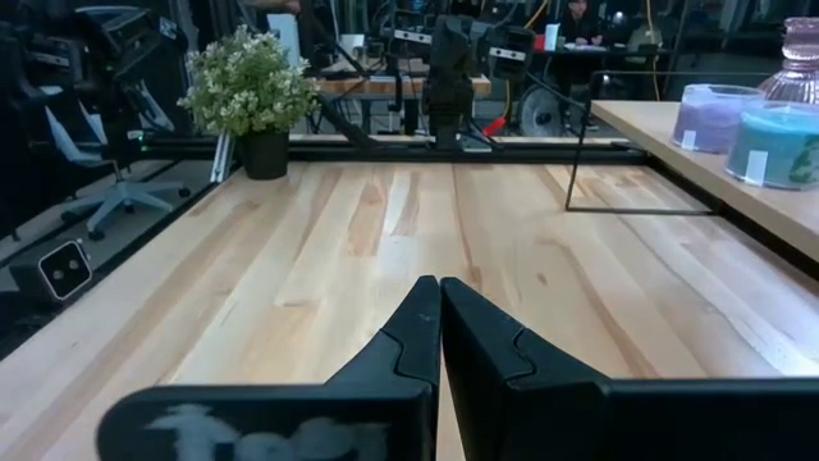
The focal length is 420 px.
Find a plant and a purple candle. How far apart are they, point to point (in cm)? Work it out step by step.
Plant: pixel (251, 94), depth ~ 56.9 cm
Purple candle: pixel (707, 127), depth ~ 30.5 cm
Gap in the image plane ~ 44.8 cm
Depth gap = 56.9 - 30.5 = 26.4 cm
Total distance = sqrt(gap in the image plane**2 + depth gap**2) = sqrt(44.8**2 + 26.4**2) = 52.0 cm
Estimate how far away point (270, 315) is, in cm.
37.2
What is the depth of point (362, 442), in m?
0.035
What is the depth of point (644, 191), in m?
0.634
